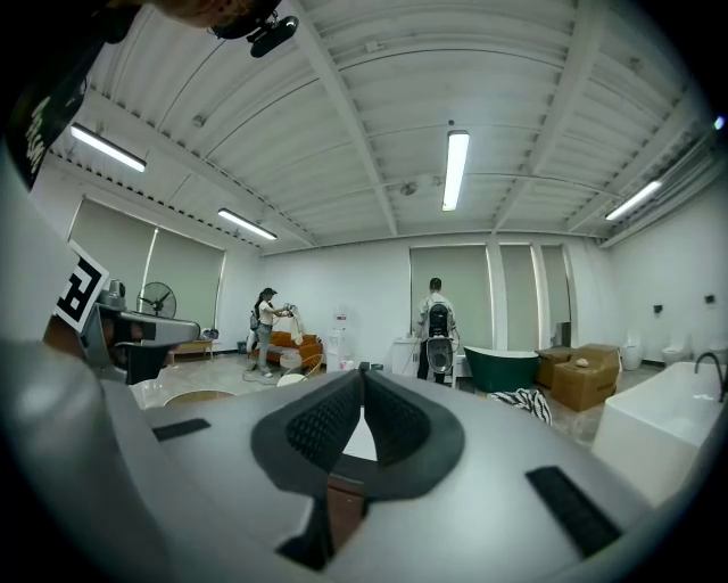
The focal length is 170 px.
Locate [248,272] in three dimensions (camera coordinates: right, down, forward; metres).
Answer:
(-3.108, -0.398, 4.047)

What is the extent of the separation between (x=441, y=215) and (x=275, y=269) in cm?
407.3

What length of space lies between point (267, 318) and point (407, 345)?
2251 millimetres

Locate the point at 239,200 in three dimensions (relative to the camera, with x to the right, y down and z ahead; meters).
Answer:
(-1.831, -1.263, 2.008)

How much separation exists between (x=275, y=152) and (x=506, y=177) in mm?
2591

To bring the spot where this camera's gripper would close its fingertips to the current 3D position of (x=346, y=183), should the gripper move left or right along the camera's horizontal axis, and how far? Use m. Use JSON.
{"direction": "left", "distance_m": 0.247}

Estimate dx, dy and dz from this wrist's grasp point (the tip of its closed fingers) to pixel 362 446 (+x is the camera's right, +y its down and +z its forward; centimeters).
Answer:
(-0.4, 53.6, 39.1)

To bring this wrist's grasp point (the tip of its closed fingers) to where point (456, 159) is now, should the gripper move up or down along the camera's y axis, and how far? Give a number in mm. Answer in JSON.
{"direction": "up", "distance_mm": 1221}

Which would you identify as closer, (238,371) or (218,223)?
(238,371)

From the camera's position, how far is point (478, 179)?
1.76 meters

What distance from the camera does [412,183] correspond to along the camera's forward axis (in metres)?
1.62

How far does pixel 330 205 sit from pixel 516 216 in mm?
3269

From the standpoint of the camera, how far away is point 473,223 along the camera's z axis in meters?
2.69

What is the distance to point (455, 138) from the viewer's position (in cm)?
102.2

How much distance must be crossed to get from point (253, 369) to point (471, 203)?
4689 millimetres

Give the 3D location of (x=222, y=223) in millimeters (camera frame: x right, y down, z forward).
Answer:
(-3039, -1360, 2898)

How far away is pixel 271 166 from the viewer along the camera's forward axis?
1.70 metres

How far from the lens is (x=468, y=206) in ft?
7.76

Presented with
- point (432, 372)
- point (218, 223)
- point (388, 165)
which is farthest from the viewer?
point (218, 223)

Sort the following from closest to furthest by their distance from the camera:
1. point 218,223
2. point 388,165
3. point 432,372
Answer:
point 388,165, point 432,372, point 218,223

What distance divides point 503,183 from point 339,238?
3.06 meters

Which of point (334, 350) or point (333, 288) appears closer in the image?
point (334, 350)

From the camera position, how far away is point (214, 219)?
2681 mm

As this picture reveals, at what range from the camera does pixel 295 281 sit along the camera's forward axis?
3.95 m

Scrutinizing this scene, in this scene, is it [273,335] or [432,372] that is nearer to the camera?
[432,372]

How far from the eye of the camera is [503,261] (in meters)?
2.70

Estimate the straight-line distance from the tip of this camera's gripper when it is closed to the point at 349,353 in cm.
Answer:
337.5
